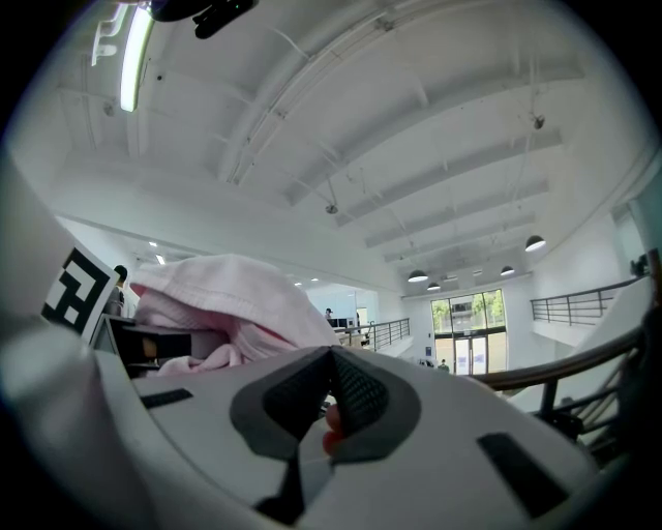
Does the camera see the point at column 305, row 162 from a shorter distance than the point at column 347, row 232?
yes
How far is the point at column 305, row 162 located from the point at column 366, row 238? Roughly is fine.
3.1 m
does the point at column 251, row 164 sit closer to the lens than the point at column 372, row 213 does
yes
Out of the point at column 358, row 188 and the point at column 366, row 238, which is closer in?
the point at column 358, row 188
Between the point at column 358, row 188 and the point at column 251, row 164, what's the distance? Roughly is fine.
2.0 m
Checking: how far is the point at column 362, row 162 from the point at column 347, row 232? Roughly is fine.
2.1 m
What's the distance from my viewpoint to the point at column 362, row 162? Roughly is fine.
2.3 m
